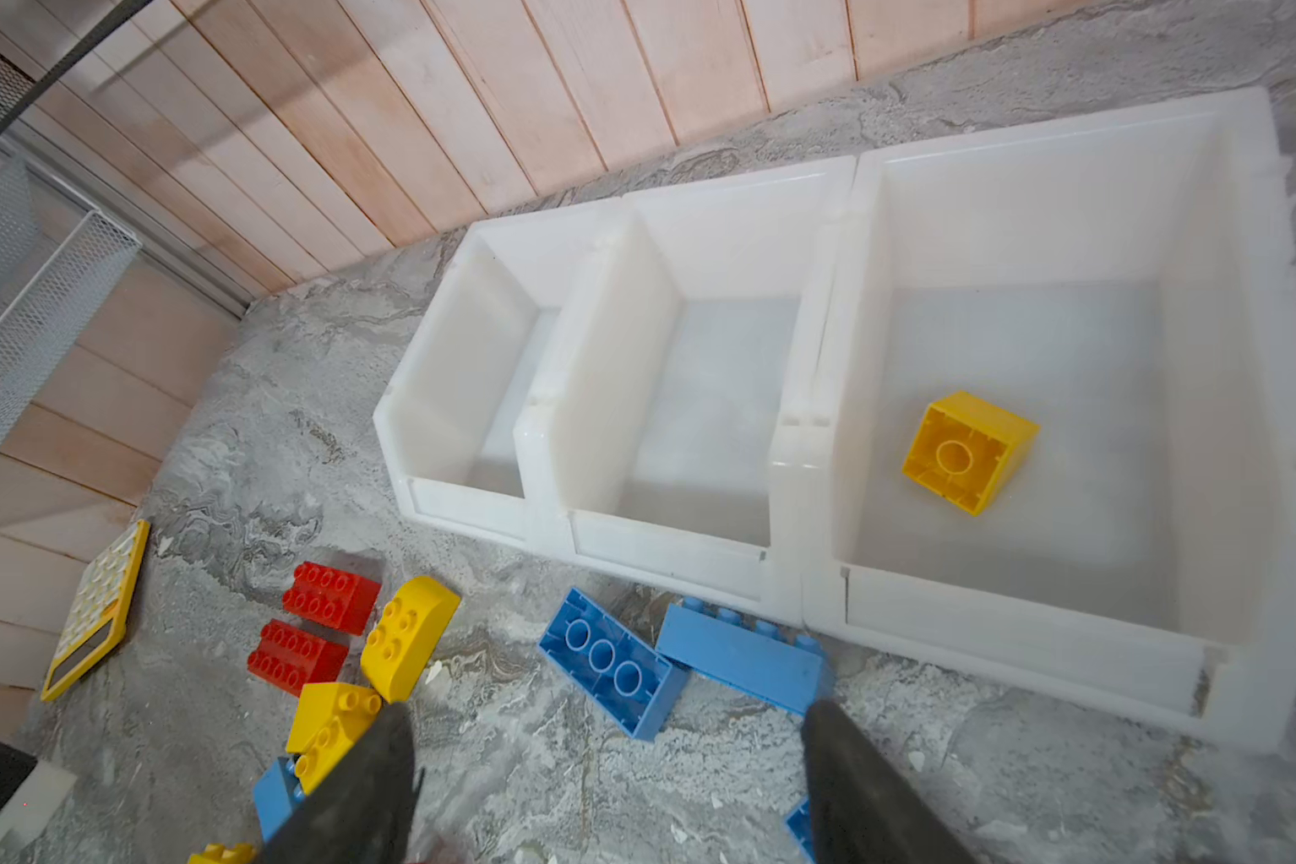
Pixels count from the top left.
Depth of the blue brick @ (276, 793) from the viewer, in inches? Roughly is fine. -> 11
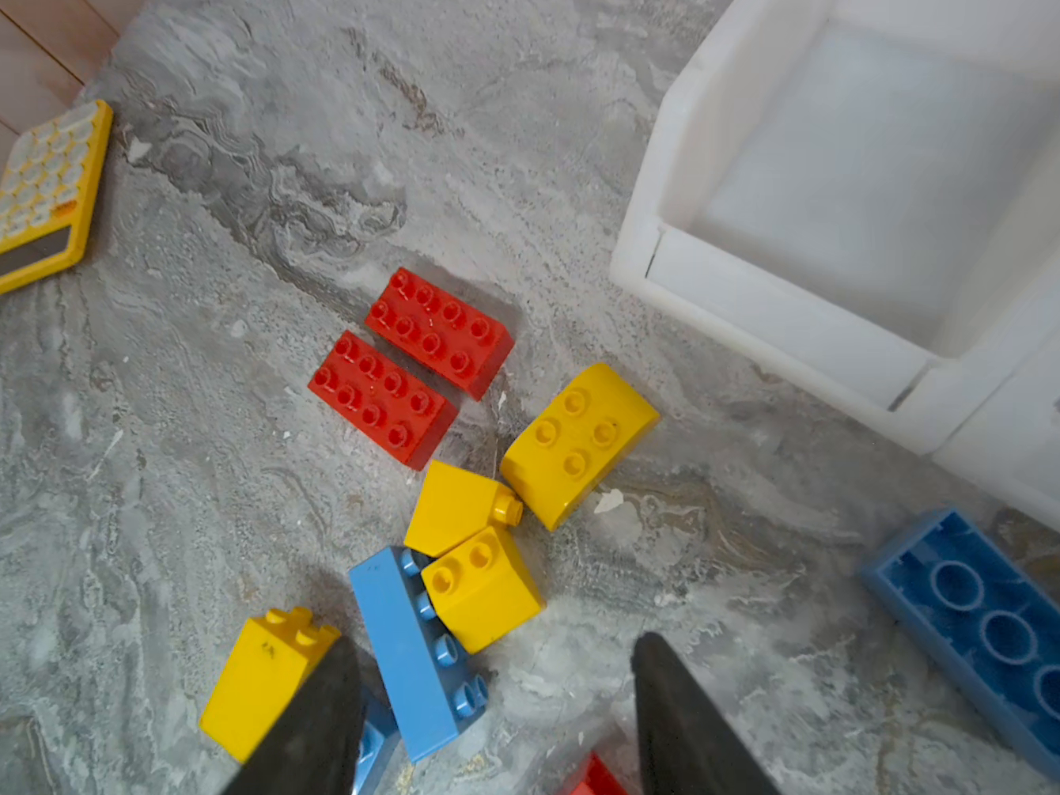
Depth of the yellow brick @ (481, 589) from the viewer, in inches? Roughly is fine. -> 7
